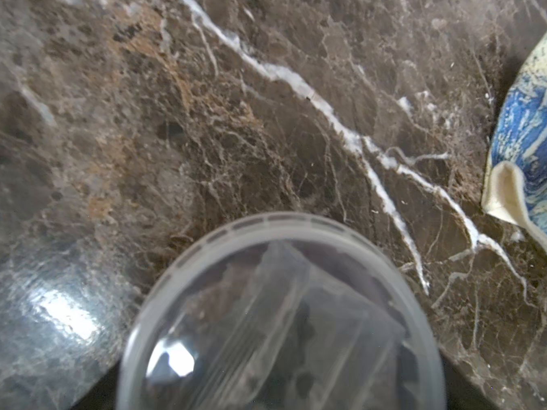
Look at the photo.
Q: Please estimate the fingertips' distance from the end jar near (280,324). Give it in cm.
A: About 4 cm.
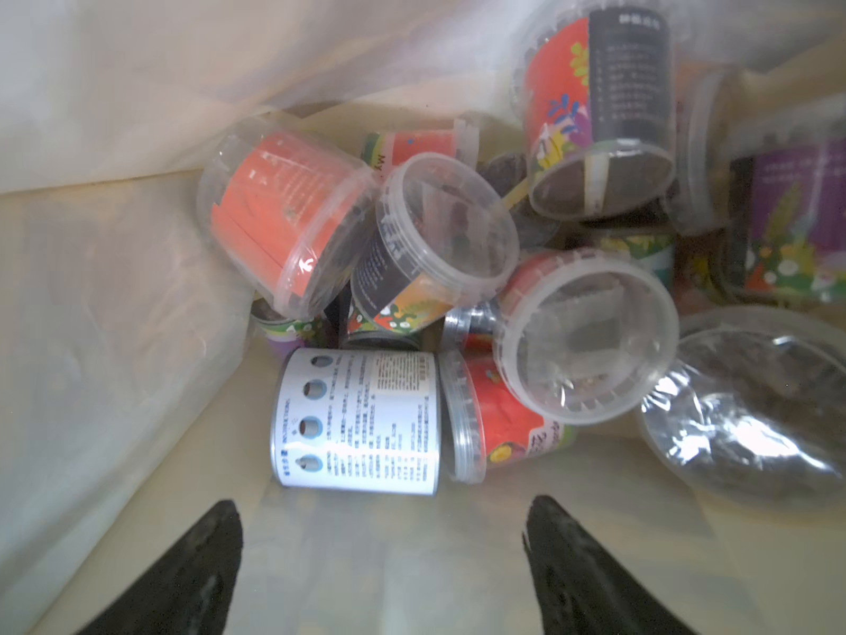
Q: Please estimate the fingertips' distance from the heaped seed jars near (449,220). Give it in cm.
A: About 11 cm.
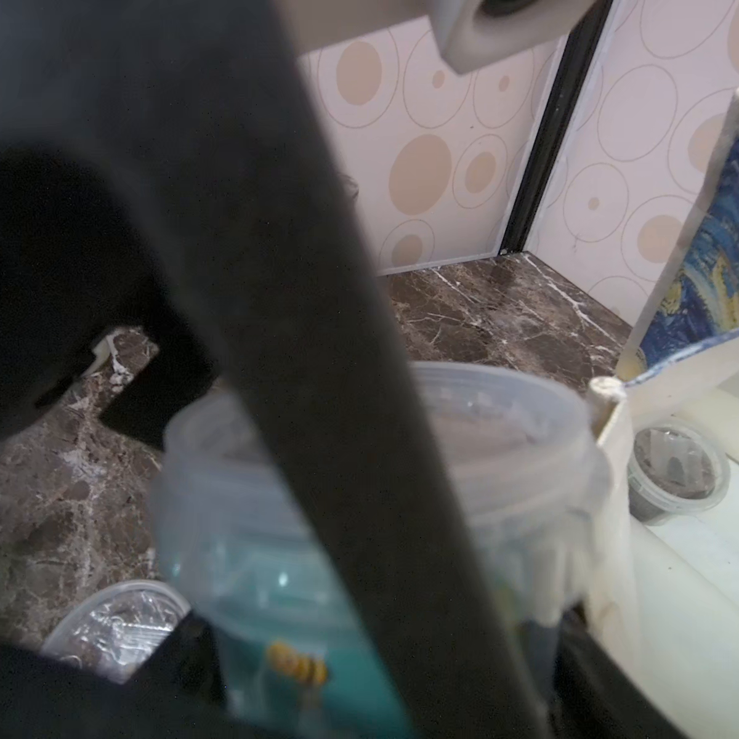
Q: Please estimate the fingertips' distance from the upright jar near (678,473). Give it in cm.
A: About 31 cm.
